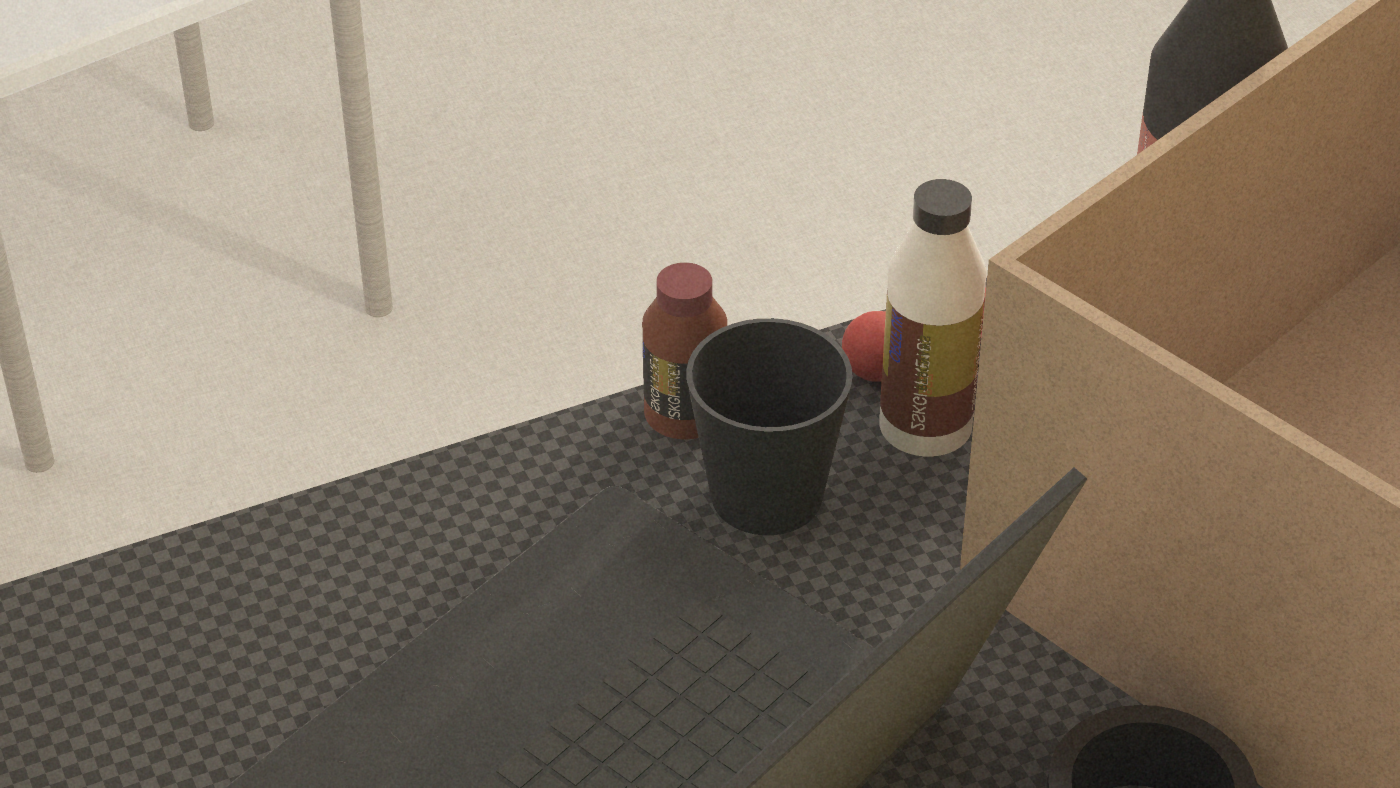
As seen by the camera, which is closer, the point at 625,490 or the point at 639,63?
the point at 625,490

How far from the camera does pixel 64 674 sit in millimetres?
1380

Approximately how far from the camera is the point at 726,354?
144.2 cm

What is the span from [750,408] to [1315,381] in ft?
1.07

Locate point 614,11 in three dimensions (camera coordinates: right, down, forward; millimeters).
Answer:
(-99, -444, 3153)

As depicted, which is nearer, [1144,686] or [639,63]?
[1144,686]

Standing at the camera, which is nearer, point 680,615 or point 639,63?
point 680,615

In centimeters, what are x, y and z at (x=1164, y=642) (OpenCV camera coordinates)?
(22.7, 12.1, 132.5)

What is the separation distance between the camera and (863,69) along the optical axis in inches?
120.87

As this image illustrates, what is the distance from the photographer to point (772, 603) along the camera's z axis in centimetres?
139.8

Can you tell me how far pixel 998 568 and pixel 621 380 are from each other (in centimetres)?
154.1

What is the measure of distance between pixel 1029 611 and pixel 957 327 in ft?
0.51

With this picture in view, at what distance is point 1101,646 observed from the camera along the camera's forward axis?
1.36 metres

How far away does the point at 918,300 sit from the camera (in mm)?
1417

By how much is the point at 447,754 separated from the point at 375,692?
0.06 metres

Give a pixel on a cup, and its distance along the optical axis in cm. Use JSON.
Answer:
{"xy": [768, 393], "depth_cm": 146.5}

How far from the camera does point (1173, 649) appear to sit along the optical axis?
1.32 m

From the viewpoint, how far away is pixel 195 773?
133.3 centimetres
